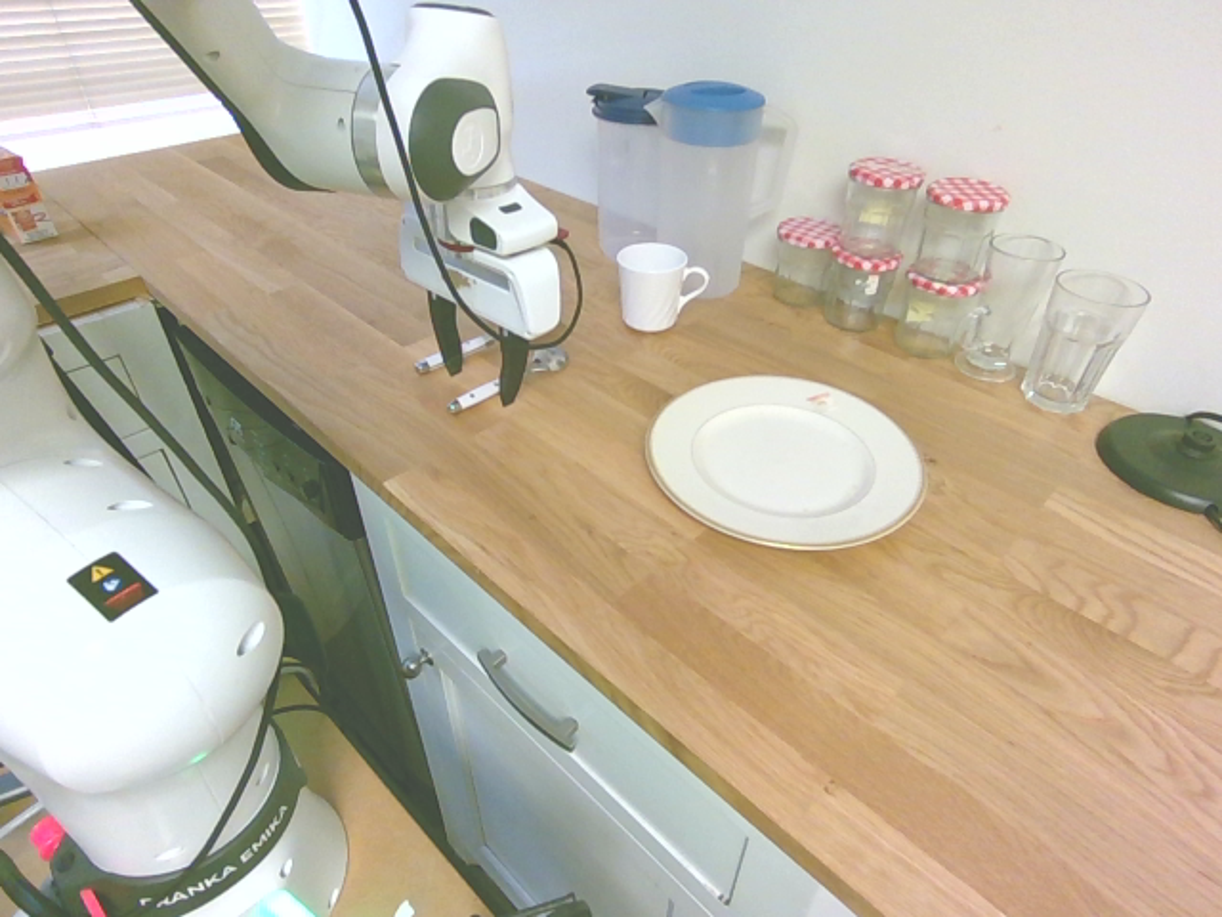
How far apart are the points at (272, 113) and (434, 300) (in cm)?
25.9
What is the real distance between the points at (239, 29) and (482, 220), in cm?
21.1
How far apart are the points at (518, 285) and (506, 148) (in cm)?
11.7
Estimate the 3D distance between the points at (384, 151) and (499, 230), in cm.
12.0
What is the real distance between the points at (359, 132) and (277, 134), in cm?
6.6
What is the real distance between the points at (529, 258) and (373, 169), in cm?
15.1
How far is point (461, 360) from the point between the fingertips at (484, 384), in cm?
4.2
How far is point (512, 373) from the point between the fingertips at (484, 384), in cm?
6.6
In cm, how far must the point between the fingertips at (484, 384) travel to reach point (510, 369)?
7.1
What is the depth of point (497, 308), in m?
0.691
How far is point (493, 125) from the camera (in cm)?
57.5
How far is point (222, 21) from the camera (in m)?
0.460
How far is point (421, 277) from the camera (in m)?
0.756
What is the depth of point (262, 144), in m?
0.550
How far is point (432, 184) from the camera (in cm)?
54.4
